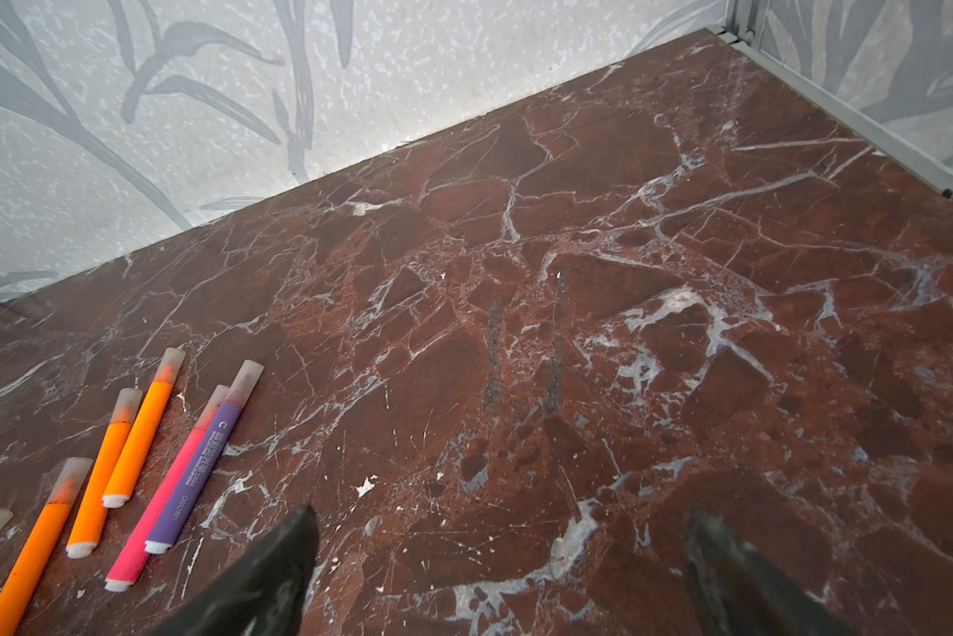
Operator: What vertical direction in the picture is the pale translucent pen cap near <252, 369> from the pink pen near <126, 569>, up or down?
Robot: up
Operator: where is the pale translucent pen cap near <252, 369> relative to the purple pen near <162, 538> in camera left/right, up/down, forward/back terms? In cm, please.
Robot: right 1.7 / up 9.7 / forward 6.7
Operator: Would the gripper be moving toward the pink pen near <126, 569> if it shifted to the right? True or false?
Robot: False.
